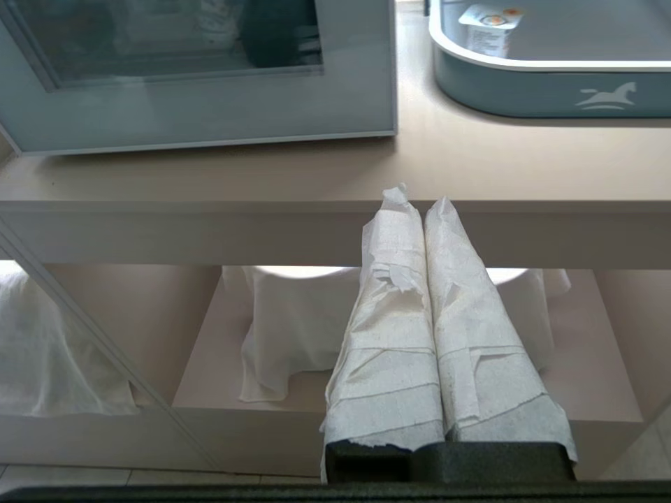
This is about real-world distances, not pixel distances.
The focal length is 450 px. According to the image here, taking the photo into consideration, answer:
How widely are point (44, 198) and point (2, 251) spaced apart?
0.14m

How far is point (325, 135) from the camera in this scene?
1.466ft

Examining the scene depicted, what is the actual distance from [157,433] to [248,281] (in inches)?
16.06

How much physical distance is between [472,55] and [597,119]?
5.83 inches

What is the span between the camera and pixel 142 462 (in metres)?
1.10

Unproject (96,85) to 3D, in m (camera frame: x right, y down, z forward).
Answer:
(-0.212, -0.148, 0.426)

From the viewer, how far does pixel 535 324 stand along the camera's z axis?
0.69m

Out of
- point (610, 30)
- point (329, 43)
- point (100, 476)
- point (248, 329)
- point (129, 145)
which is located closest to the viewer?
point (329, 43)

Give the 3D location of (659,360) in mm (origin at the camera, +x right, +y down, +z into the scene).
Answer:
(504, 171, 656)

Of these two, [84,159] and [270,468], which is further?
[270,468]

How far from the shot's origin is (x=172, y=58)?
40.4 centimetres

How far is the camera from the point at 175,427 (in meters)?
0.91

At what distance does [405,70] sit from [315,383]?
1.798ft

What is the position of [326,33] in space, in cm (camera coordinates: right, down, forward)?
(-0.8, -18.1, 37.8)

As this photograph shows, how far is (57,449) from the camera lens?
1.07 metres

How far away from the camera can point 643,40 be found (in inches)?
21.67

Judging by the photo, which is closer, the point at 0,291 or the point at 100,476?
the point at 0,291

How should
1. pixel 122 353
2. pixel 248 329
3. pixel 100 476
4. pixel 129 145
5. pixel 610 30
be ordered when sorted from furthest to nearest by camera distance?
1. pixel 100 476
2. pixel 248 329
3. pixel 122 353
4. pixel 610 30
5. pixel 129 145

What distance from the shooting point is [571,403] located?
737 mm

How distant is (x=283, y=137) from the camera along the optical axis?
452 millimetres

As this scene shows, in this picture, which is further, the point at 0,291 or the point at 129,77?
the point at 0,291

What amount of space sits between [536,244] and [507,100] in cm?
15.7

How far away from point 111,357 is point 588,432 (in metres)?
0.79
